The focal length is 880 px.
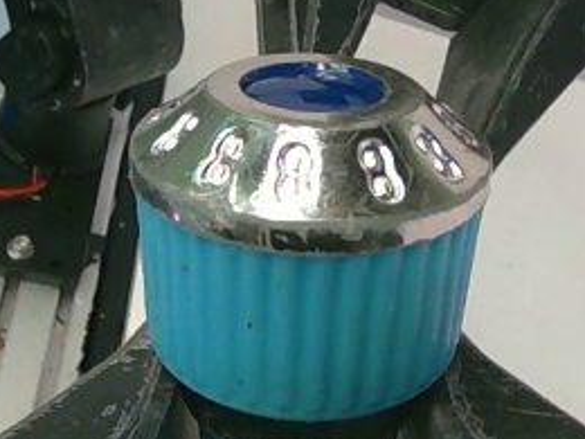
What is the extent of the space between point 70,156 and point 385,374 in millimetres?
454

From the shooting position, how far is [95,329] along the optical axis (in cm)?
49.1

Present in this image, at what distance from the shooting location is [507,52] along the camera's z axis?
20.0 centimetres

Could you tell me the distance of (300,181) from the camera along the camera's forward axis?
8.0cm

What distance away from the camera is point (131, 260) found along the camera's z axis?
52.6 cm

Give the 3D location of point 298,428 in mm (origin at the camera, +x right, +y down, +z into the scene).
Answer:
(1, 22, 94)

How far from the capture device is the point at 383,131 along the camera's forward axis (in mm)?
84

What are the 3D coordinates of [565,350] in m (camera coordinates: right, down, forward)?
(0.187, 0.089, 0.598)

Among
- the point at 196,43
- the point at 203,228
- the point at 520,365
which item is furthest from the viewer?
the point at 196,43

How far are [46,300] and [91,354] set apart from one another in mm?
41

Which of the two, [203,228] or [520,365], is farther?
[520,365]

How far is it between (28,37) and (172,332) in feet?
1.24

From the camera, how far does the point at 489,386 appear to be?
9.8 centimetres

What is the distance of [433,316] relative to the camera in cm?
9.3

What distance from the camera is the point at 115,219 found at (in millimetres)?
541

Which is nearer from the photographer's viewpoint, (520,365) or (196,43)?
(520,365)

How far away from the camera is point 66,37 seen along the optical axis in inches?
16.99

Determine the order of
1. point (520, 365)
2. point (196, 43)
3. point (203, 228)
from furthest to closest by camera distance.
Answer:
point (196, 43) → point (520, 365) → point (203, 228)

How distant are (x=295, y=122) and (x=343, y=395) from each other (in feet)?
0.10

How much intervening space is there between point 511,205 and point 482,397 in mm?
595

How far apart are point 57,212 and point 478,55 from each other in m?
0.35

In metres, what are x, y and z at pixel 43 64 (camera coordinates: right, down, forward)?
(-0.124, -0.078, 0.440)
